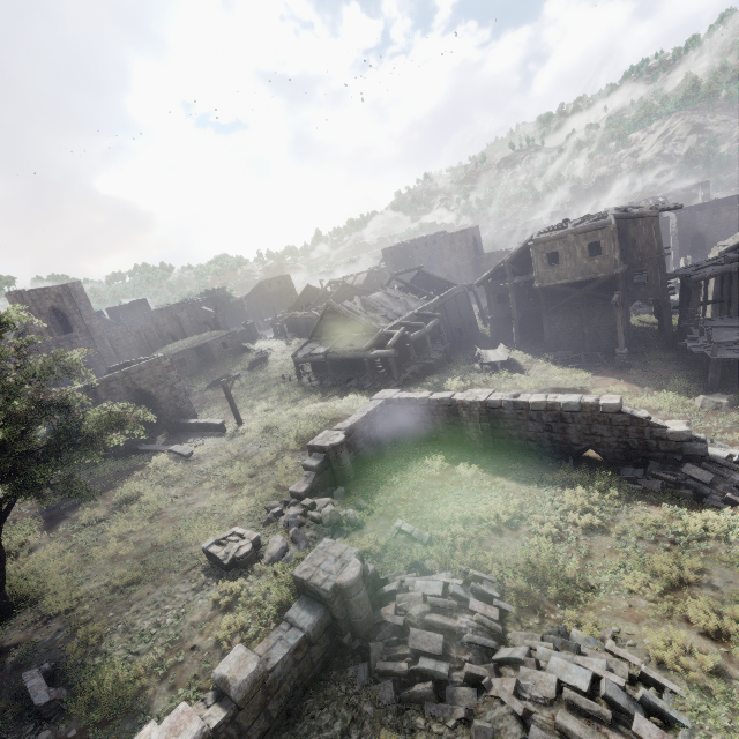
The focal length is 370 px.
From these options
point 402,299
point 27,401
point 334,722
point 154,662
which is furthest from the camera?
point 402,299

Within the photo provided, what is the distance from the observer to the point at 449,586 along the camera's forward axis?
921 cm

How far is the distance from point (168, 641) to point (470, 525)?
9.09 meters

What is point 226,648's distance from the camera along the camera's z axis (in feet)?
30.2

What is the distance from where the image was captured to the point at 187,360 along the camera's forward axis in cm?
3969

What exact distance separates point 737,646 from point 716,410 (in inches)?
508

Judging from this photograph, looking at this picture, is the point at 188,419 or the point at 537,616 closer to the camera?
the point at 537,616

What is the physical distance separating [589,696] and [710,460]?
378 inches

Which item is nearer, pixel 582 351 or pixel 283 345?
pixel 582 351

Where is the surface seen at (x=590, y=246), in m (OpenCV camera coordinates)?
(18.49, -10.28, 30.89)

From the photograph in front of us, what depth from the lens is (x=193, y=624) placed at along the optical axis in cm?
1013

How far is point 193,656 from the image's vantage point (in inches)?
363

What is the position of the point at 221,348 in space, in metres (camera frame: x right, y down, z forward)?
(-17.27, -2.49, 43.00)

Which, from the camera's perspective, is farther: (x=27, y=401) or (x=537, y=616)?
(x=27, y=401)

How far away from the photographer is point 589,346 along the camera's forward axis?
2702cm

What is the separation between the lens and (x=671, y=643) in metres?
7.19

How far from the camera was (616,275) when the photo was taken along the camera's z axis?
23.2m

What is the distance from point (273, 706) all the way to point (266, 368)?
34.0 m

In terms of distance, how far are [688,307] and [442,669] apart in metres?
25.9

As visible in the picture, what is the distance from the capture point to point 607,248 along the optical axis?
2275 centimetres

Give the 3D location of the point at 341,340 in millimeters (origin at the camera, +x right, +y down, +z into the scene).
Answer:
(-2411, -2509, 31484)

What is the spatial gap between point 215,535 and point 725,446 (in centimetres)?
1864

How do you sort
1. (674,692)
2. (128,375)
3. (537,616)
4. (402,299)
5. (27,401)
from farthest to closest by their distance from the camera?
(402,299) → (128,375) → (27,401) → (537,616) → (674,692)
